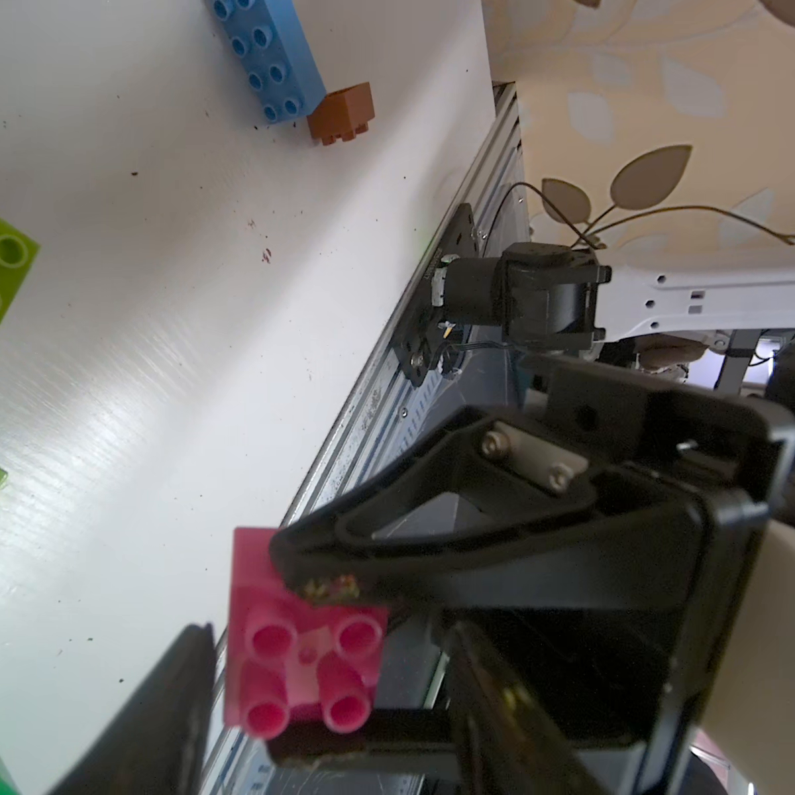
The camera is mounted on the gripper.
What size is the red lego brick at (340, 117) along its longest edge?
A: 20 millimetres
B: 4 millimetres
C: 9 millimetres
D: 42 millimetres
D
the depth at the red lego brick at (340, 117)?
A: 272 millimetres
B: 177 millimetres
A
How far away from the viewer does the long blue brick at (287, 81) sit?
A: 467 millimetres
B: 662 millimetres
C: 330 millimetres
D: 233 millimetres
D
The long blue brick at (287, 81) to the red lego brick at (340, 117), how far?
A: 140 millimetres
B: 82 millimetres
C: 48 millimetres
C
